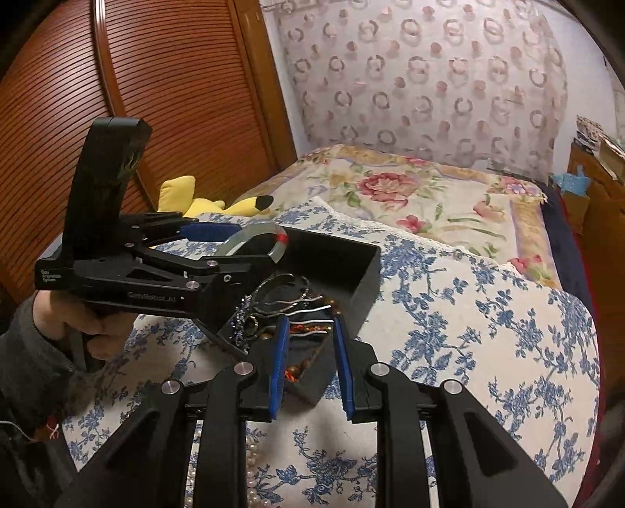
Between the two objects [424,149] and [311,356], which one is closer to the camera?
[311,356]

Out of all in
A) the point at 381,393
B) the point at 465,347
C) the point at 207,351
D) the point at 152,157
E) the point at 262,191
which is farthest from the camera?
the point at 262,191

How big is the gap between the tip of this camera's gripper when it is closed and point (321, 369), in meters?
0.038

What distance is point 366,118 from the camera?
1690mm

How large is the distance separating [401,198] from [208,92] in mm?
956

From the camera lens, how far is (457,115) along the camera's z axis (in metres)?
1.278

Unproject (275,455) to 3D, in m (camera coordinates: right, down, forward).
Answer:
(-0.026, 0.142, 0.135)

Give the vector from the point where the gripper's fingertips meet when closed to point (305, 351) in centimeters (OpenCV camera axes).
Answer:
(-0.6, 3.9, 6.9)

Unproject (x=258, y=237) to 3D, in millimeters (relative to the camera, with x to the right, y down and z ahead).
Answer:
(-53, -26, 235)

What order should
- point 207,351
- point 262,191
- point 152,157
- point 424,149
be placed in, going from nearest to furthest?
point 207,351 < point 152,157 < point 262,191 < point 424,149

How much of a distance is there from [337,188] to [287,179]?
9.69 inches

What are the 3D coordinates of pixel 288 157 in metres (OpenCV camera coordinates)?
(-0.150, -0.687, 1.447)

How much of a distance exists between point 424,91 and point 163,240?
1.934 meters

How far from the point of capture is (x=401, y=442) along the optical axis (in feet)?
0.155

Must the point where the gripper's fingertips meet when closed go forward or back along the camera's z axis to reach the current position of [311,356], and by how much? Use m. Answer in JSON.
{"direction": "forward", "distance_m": 0.065}

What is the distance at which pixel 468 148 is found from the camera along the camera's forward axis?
4.613 ft

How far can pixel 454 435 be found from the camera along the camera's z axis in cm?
4.6

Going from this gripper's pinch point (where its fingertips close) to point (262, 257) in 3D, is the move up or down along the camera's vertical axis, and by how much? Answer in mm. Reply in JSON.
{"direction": "up", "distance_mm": 41}

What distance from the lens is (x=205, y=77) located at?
0.748m

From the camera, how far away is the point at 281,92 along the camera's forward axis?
1738mm

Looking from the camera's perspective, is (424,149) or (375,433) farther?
(424,149)

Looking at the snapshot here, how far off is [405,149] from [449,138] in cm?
39.3

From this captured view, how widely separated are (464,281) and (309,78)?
2.161 metres

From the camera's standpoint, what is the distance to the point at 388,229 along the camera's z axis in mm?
713

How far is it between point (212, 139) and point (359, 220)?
0.747m

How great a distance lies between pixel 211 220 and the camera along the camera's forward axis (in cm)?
42.5

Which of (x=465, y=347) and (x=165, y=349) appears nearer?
(x=465, y=347)
